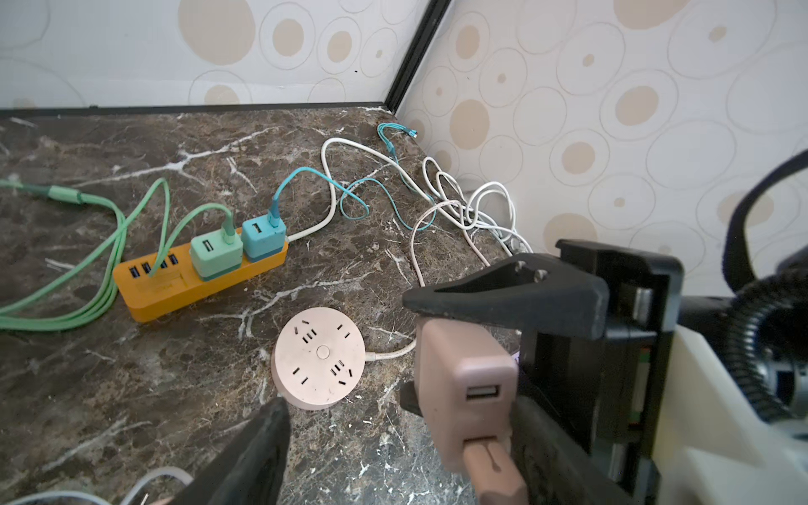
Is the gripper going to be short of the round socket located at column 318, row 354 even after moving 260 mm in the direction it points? No
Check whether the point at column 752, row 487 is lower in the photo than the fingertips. Yes
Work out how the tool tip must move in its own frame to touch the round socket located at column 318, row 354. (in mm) 87 mm to the left / 145 mm down / 171 mm forward
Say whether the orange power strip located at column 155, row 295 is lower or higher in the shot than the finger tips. Higher
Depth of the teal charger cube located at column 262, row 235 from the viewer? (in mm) Approximately 301 mm
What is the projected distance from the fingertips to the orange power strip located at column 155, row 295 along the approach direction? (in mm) Approximately 164 mm
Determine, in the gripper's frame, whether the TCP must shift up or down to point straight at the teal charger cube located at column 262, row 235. Down
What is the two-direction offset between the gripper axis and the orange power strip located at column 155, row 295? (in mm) 229 mm to the left / 66 mm down
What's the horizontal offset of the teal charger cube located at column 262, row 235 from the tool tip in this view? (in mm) 143 mm to the left
